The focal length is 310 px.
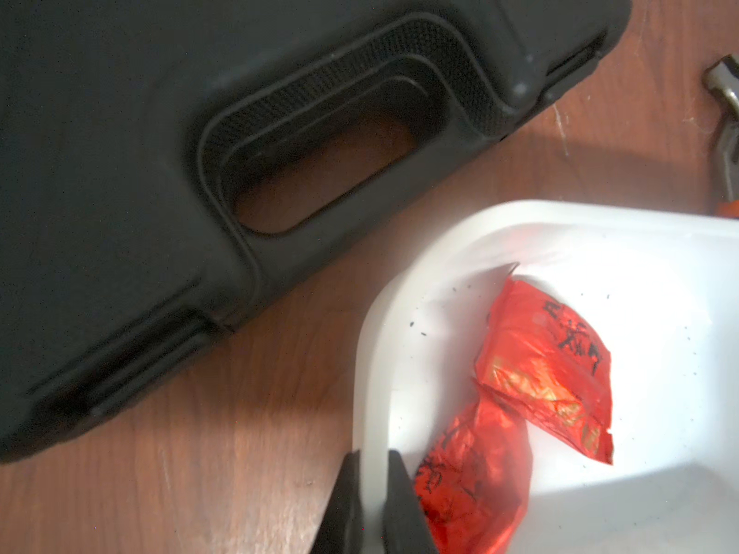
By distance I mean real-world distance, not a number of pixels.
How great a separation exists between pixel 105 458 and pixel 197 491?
0.036 meters

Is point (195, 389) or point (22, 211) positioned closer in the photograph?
point (22, 211)

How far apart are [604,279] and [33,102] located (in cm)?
22.8

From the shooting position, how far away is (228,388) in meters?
0.130

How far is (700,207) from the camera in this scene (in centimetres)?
20.5

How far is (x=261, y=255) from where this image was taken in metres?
0.091

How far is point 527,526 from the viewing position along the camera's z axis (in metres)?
0.153

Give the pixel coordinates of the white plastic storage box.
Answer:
(657, 230)

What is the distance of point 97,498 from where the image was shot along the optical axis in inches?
4.60

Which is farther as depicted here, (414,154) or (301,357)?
(301,357)

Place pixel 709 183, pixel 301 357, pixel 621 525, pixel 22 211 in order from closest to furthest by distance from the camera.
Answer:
pixel 22 211 → pixel 301 357 → pixel 621 525 → pixel 709 183

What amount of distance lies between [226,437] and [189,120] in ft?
0.367

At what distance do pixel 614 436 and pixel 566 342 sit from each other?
0.078 m

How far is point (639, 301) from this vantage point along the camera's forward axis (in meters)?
0.176

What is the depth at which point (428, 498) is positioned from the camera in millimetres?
122

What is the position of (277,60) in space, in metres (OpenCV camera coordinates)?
(-0.024, -0.052, 0.081)

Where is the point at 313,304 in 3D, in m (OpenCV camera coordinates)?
(-0.025, 0.012, 0.140)

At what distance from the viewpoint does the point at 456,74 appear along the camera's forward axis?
0.345 feet
